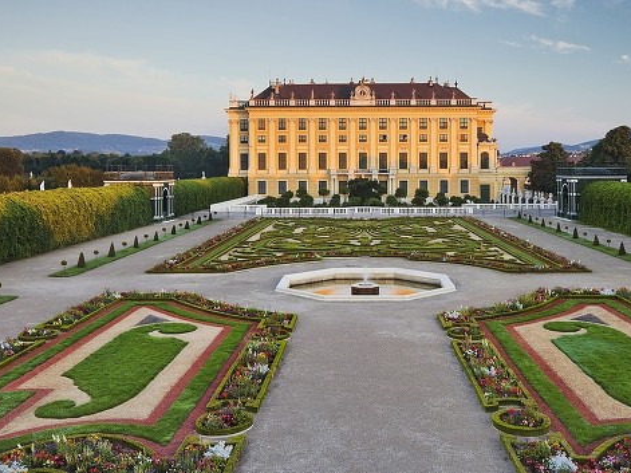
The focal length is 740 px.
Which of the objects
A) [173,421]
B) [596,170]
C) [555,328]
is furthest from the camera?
[596,170]

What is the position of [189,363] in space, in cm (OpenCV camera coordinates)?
(-282, 287, 1694)

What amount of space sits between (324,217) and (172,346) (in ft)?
141

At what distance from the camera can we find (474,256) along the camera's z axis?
34205 mm

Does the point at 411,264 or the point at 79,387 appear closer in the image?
the point at 79,387

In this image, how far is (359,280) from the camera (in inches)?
1175

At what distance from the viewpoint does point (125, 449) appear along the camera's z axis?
38.7ft

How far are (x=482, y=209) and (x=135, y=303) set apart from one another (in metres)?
49.8

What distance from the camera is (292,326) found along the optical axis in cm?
2003

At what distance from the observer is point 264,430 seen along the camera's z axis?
40.8ft

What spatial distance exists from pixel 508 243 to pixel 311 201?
33.3 metres

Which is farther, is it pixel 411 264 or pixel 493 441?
pixel 411 264

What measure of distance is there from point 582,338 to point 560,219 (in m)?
43.8

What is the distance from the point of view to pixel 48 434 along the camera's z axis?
12546 millimetres

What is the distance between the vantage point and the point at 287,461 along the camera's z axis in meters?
11.1

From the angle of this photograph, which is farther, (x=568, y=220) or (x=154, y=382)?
(x=568, y=220)

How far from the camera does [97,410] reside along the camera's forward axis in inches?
542

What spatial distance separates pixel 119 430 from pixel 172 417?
972mm

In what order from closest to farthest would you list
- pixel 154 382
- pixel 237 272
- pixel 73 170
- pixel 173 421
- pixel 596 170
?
pixel 173 421
pixel 154 382
pixel 237 272
pixel 596 170
pixel 73 170

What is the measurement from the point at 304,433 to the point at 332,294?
14517mm

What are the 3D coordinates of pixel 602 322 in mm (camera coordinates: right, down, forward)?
(8084, 2422, 20389)

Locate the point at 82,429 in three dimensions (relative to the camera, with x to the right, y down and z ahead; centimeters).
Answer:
(-389, 323, 1273)

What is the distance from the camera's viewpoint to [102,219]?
48392 mm
